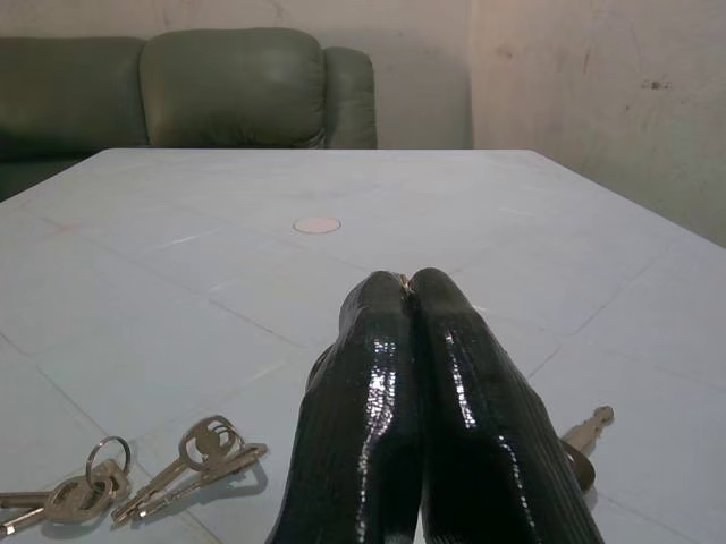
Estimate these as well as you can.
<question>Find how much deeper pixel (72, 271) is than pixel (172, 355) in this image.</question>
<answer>about 10.8 cm</answer>
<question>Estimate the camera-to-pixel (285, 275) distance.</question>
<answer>about 38.4 cm</answer>
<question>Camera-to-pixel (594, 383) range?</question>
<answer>about 26.0 cm</answer>
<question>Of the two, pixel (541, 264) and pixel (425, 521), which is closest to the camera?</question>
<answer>pixel (425, 521)</answer>
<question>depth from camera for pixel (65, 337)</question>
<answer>about 30.2 cm</answer>
